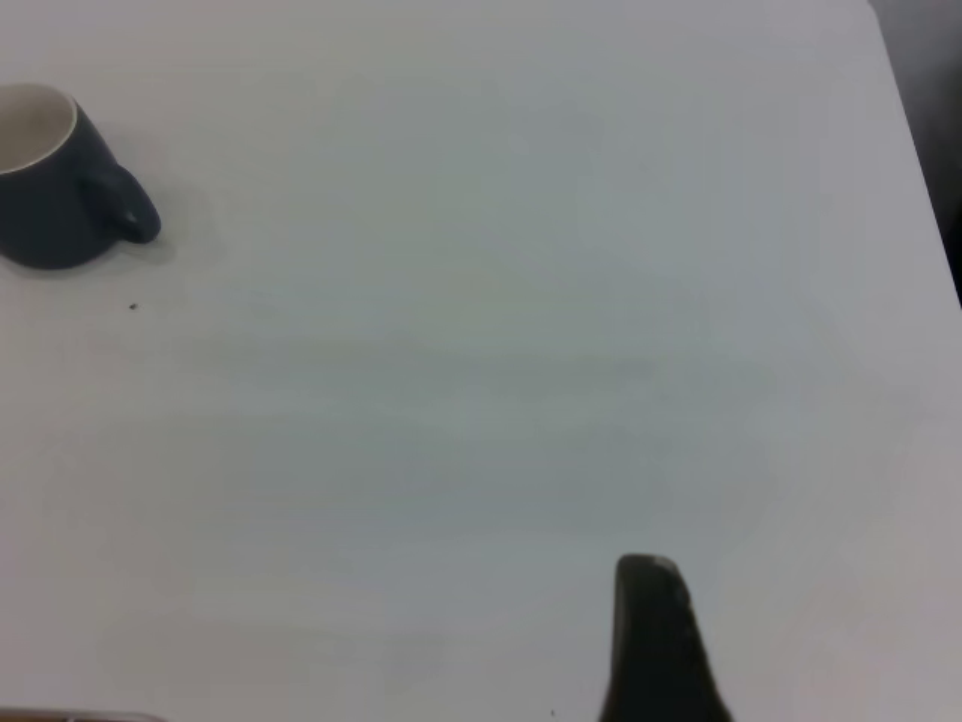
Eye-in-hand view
**Question:** How wide does the handle seen at x=125, y=209 measure?
(A) 11.9cm (B) 23.3cm (C) 3.1cm (D) 6.1cm
**Answer:** (C)

**Question:** real length of the handle seen at x=125, y=209?
(A) 16.5cm (B) 5.7cm (C) 9.7cm (D) 28.2cm
**Answer:** (B)

**Question:** Depth to the handle seen at x=125, y=209, please.
(A) 56.4cm (B) 91.4cm (C) 21.5cm (D) 34.8cm
**Answer:** (A)

